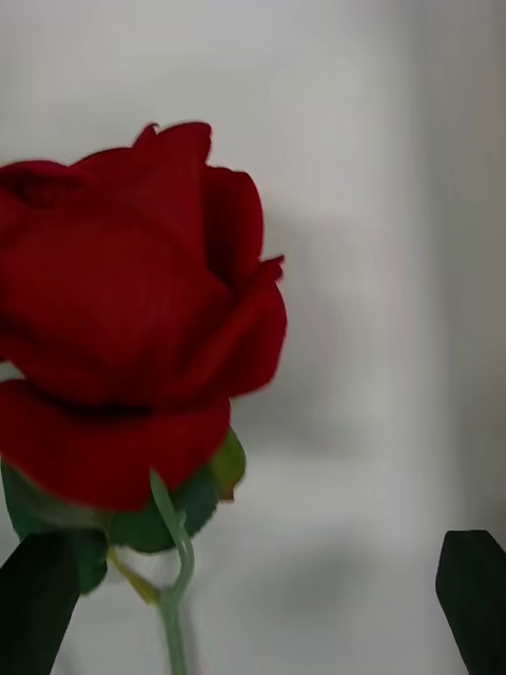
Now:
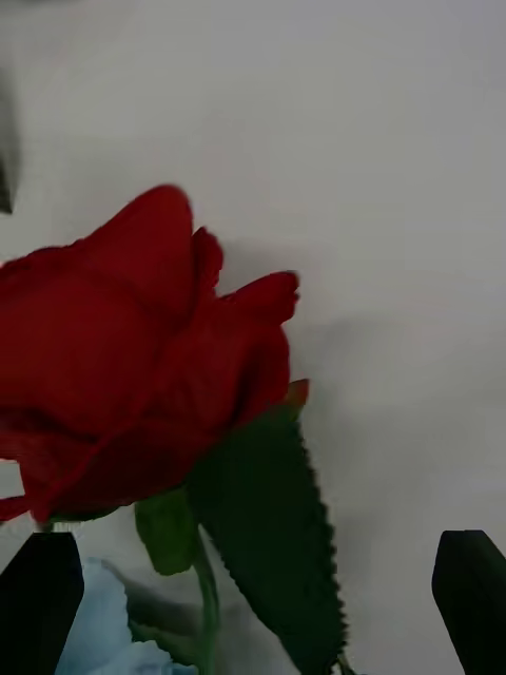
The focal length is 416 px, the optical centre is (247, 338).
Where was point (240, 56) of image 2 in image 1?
out of view
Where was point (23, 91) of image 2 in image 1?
out of view
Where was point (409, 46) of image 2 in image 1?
out of view
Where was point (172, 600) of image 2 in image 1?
out of view
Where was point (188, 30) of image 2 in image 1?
out of view
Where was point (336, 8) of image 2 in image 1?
out of view
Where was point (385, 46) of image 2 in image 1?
out of view
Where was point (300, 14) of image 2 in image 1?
out of view
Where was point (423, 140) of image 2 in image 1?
out of view
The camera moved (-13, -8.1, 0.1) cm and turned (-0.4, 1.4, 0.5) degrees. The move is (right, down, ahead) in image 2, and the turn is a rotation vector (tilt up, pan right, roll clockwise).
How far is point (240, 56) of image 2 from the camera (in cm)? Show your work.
Same point in image 1: out of view, so can't triangulate
Depth by eye: about 11.7 cm
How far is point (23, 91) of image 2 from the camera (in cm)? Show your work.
Same point in image 1: out of view, so can't triangulate
Depth by eye: about 12.1 cm
